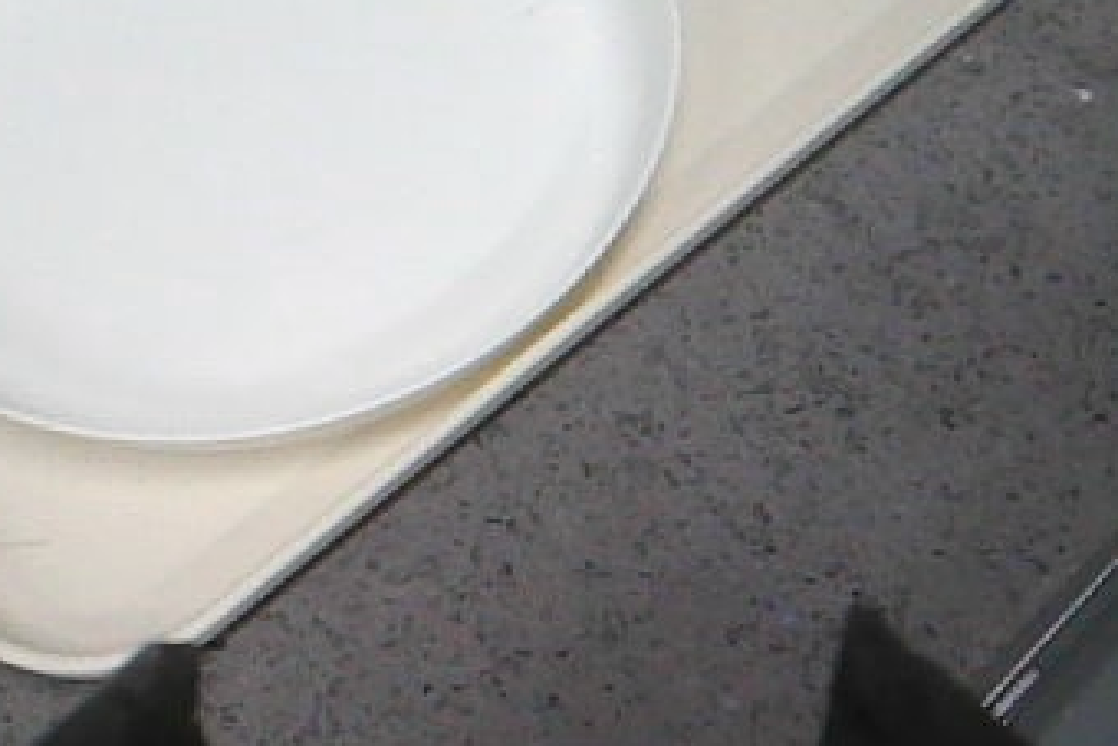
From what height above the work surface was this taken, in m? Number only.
0.273
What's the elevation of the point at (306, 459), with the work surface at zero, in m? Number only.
0.000
